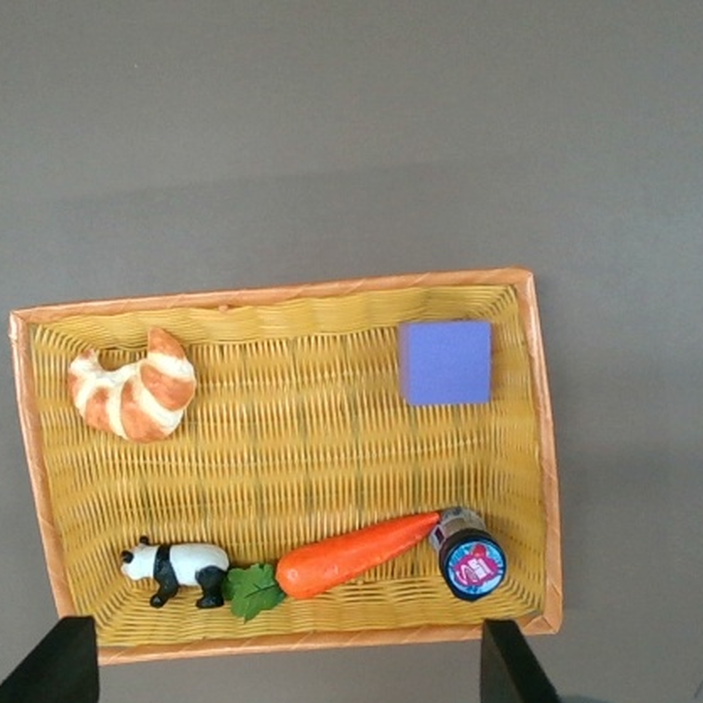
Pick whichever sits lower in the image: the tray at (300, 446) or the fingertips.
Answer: the fingertips
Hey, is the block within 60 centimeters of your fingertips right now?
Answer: yep
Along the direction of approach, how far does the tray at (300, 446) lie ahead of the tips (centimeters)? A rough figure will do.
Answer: 39
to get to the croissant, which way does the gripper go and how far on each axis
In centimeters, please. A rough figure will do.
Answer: 14 left / 4 up / 34 forward
